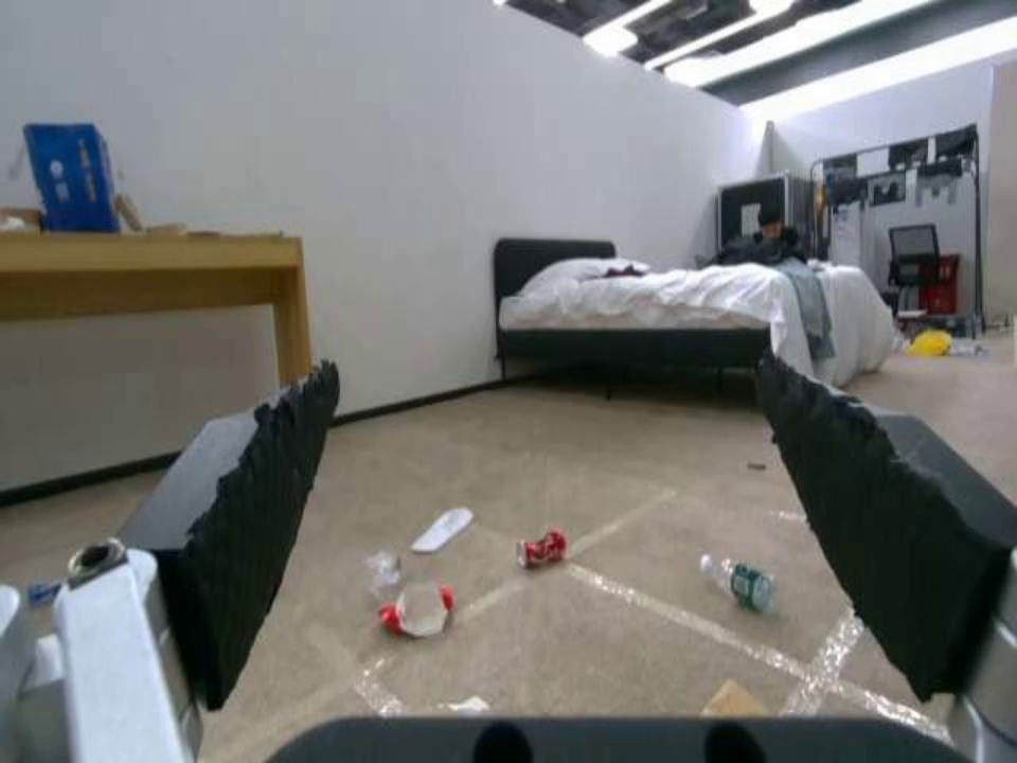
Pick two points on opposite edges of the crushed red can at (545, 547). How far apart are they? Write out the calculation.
Real size ≈ 13.0 cm
Edge pixels: (517, 554), (566, 542)
Size in the image = √((566 − 517)² + (554 − 542)²) = 50 px
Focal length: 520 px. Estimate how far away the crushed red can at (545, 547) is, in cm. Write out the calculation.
Depth = focal length × real size ÷ size in the image = 520 × 13.0 ÷ 50 = 135.2 cm
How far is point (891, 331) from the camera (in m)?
3.372
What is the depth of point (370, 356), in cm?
308.1
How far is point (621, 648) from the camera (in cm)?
96.7
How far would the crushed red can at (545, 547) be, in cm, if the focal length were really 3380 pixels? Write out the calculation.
Depth = focal length × real size ÷ size in the image = 3380 × 13.0 ÷ 50 = 878.8 cm
